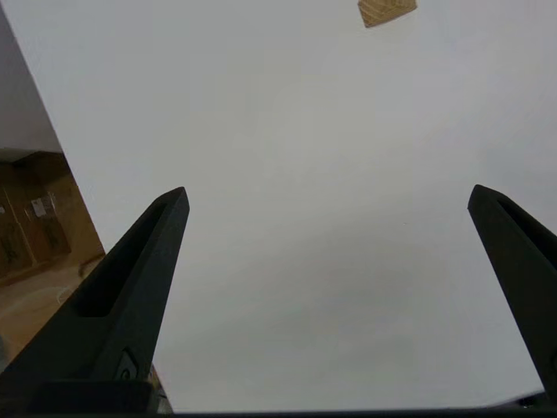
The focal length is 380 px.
the point at (15, 103) z-depth - 691 mm
the point at (170, 364) depth from viewpoint - 394 mm
distance camera to the point at (82, 29) - 384 mm
